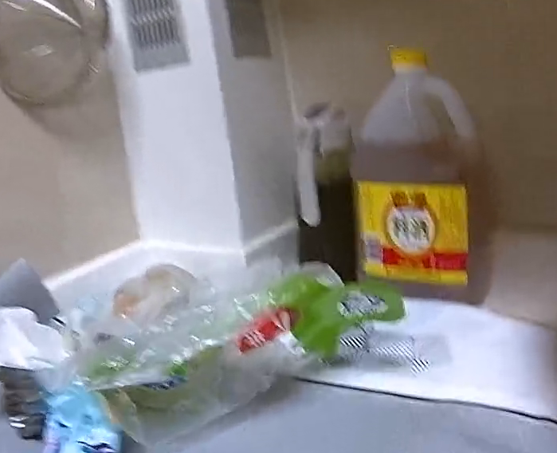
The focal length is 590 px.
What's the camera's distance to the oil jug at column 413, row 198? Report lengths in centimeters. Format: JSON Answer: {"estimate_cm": 59.9}
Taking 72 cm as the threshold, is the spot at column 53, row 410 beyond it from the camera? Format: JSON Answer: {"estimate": false}
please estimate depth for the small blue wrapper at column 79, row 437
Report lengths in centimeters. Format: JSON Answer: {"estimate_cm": 34.3}
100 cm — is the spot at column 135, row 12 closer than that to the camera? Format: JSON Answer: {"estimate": true}
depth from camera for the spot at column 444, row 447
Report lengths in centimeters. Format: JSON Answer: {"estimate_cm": 35.8}
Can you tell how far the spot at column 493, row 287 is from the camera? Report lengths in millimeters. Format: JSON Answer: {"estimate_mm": 661}
